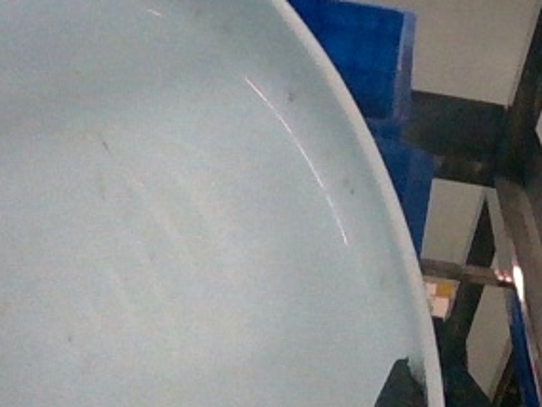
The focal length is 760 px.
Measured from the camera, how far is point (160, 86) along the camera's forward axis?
0.125m

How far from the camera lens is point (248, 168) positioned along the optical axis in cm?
11.6

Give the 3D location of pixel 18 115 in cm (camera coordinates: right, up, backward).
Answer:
(-4.4, 1.6, -14.1)

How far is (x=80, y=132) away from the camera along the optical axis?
0.442 ft

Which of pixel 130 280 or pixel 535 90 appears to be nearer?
pixel 130 280

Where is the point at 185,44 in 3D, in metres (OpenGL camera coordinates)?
(-0.013, 0.025, -0.121)

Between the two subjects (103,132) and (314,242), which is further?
(103,132)

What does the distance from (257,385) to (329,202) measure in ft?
0.099

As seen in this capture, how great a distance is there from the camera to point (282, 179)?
0.112m

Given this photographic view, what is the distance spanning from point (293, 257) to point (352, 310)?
0.62 inches

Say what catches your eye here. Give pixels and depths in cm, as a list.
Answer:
- blue tray [354, 52]: 98.8 cm

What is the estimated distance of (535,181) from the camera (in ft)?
2.756

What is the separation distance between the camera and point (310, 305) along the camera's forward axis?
0.347ft

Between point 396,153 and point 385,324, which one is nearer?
point 385,324

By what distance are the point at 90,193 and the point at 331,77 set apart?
0.058 metres

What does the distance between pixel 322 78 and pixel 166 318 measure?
50 mm

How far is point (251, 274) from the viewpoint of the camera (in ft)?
0.379

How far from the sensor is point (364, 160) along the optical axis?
0.093 meters
